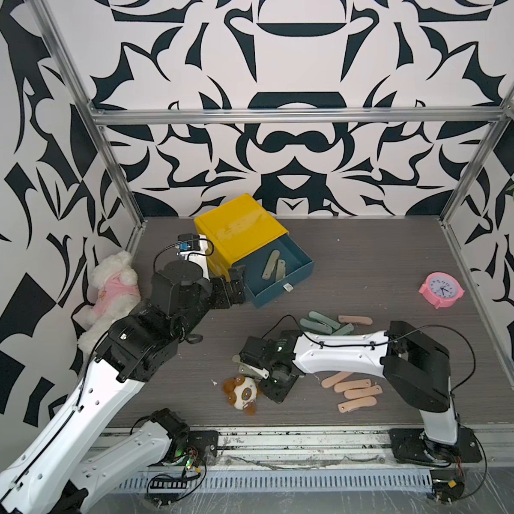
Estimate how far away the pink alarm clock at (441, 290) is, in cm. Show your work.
Physical size ~ 12.0 cm
Edges: (428, 303), (454, 277)
Apparent size = sqrt((454 - 428)**2 + (303 - 277)**2) = 37 px
Focal length ~ 320 px
Distance = focal length * physical size / apparent size = 320 * 12.0 / 37 = 103.8 cm
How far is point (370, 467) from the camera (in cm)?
73.6
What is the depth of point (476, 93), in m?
0.916
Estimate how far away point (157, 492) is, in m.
0.725
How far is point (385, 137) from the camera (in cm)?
101.3
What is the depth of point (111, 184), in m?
1.100
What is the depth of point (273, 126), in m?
0.990
